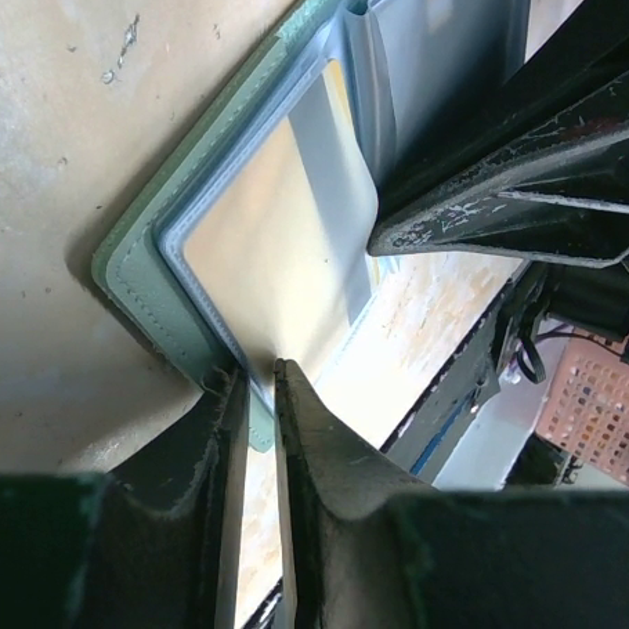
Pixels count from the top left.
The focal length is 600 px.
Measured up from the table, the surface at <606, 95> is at fifty-one millimetres.
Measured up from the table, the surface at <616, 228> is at sixty-one millimetres.
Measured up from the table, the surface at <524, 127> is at thirty-six millimetres.
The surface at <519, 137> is thirty-six millimetres above the table.
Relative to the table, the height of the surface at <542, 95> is thirty-seven millimetres.
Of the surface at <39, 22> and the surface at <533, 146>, the surface at <533, 146> is higher.
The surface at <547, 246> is forty-six millimetres above the table.
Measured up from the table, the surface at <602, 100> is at fifty-one millimetres.
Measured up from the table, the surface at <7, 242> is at zero millimetres.
